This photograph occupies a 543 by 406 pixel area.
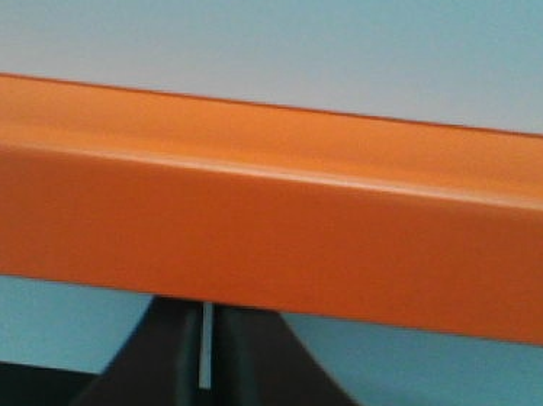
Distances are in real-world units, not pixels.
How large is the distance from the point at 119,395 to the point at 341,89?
6.1cm

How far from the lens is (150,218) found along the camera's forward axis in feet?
0.355

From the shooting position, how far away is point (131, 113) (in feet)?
0.369

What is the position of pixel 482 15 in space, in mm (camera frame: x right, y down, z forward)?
(31, -28, 107)

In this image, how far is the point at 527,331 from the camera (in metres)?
0.108

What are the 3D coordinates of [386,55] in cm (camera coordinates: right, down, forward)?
(1.8, -2.3, 11.2)

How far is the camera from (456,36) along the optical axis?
0.358 ft

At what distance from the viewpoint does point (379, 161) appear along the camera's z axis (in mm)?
111

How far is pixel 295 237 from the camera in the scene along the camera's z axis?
10.9 centimetres

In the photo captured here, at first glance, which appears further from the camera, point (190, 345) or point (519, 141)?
point (519, 141)

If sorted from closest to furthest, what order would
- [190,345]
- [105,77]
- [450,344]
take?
[190,345]
[105,77]
[450,344]

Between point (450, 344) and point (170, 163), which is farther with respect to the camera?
point (450, 344)

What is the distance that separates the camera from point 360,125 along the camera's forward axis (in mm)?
117

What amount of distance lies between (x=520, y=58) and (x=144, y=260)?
6.4 cm

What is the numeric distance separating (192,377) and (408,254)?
40 mm

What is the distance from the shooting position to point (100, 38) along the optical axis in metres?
0.112

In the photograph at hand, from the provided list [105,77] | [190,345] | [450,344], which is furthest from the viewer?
[450,344]

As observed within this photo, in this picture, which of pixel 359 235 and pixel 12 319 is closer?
pixel 359 235

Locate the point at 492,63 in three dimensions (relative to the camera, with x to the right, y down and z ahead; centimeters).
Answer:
(3.3, -2.1, 11.0)

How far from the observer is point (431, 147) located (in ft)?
0.378

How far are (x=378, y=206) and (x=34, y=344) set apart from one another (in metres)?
0.089
